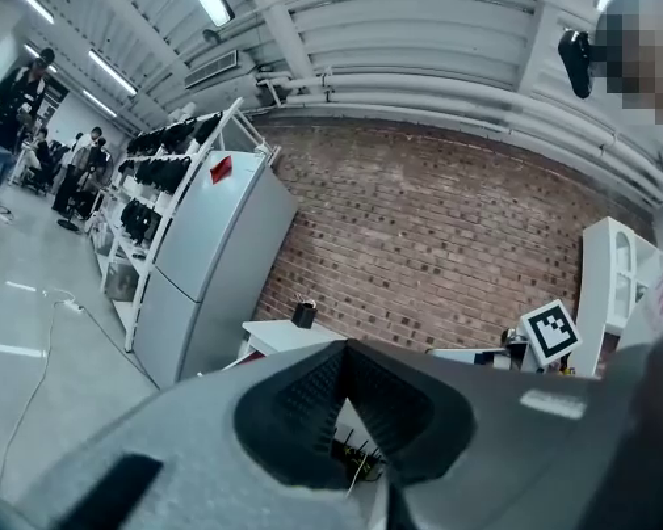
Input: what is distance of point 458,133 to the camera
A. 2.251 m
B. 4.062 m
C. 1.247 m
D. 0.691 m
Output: C
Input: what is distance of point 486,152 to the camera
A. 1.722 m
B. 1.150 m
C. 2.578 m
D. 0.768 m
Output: B
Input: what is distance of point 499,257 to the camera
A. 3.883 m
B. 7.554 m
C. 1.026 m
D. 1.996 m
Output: C
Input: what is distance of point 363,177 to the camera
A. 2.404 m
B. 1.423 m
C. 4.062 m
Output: B
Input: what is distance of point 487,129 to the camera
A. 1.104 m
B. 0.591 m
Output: A
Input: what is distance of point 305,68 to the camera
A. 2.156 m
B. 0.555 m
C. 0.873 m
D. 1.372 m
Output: D
